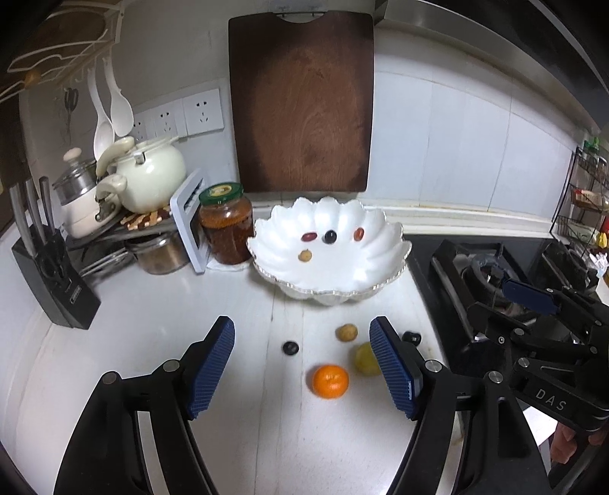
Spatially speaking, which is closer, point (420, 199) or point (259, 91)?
point (259, 91)

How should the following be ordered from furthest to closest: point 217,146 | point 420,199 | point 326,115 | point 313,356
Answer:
point 420,199, point 217,146, point 326,115, point 313,356

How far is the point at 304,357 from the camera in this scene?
30.2 centimetres

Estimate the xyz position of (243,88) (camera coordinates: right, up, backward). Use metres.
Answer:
(-0.108, 0.316, -0.342)

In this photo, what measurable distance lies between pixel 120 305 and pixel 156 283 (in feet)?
0.33

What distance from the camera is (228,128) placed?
1.367 ft

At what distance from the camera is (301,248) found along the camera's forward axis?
1.559 feet

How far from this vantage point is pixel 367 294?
1.018 feet

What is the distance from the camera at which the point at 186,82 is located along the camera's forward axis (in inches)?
13.26

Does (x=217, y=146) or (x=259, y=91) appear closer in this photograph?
(x=259, y=91)

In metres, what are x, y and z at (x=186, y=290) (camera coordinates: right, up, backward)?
(-0.219, -0.061, -0.405)

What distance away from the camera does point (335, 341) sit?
1.050 feet

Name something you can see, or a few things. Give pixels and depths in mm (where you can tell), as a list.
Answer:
- bowl (381, 274)
- oblong red date (309, 237): 482 mm

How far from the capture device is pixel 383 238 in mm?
448

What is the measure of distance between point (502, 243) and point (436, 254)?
0.18 metres

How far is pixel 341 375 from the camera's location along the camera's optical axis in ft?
0.82

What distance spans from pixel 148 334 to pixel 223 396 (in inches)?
7.16

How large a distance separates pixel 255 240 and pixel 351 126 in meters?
0.28
